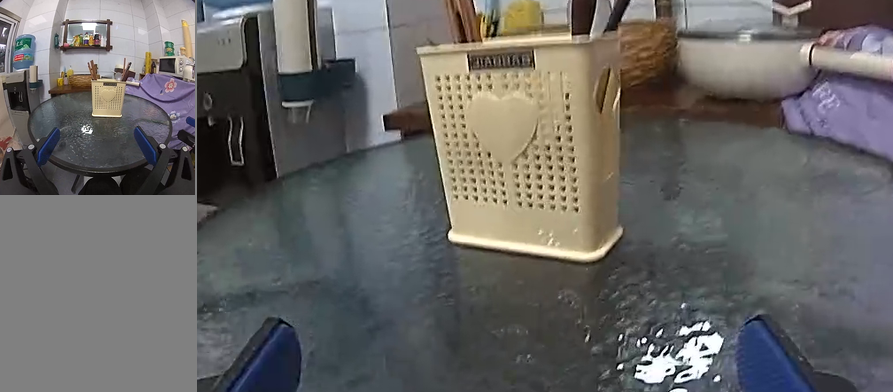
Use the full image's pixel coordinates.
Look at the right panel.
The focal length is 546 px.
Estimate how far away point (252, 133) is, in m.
1.022
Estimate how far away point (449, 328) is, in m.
0.315
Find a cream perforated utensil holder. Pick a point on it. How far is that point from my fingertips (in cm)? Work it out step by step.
Where the fingertips would meet: pixel (521, 311), depth ≈ 12.9 cm
Cream perforated utensil holder: pixel (526, 151), depth ≈ 38.0 cm
Ahead = object depth − fingertip depth = 38.0 − 12.9 = 25.1 cm
Right of the fingertips ≈ 0.6 cm
Down from the fingertips ≈ -4.4 cm
Straight-line distance = √(ahead² + right² + down²) = √(25.1² + 0.6² + (-4.4)²) = 25.5 cm
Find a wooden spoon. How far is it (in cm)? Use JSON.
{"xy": [585, 0], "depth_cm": 34.2}
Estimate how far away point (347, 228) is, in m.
0.497
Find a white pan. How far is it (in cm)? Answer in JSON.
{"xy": [737, 64], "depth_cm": 87.1}
